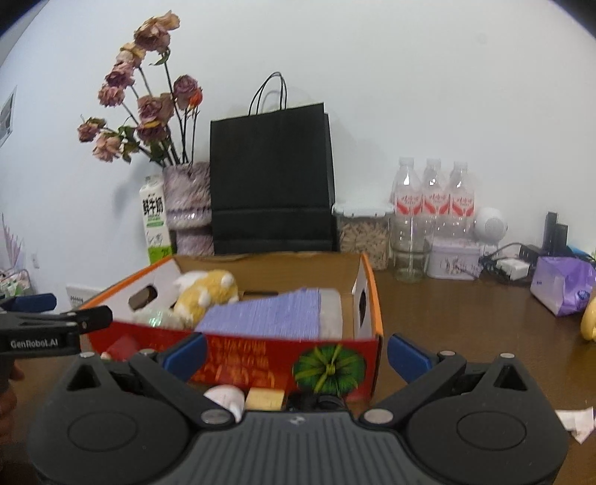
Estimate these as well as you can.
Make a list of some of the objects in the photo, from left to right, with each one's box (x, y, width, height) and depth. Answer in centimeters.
- red cardboard box: [82, 253, 301, 147]; 20.7 cm
- flower vase: [164, 162, 49, 94]; 56.3 cm
- yellow plush toy: [173, 270, 66, 58]; 36.7 cm
- purple folded cloth: [195, 289, 126, 51]; 28.3 cm
- black paper bag: [210, 103, 126, 151]; 52.8 cm
- yellow sponge: [245, 388, 40, 23]; 22.0 cm
- clear plastic food container: [333, 204, 61, 66]; 51.5 cm
- clear plastic bottle: [390, 157, 42, 124]; 49.3 cm
- clear plastic bottle: [422, 159, 27, 57]; 51.5 cm
- white storage box: [427, 238, 57, 42]; 46.5 cm
- clear plastic bottle: [446, 162, 29, 76]; 50.0 cm

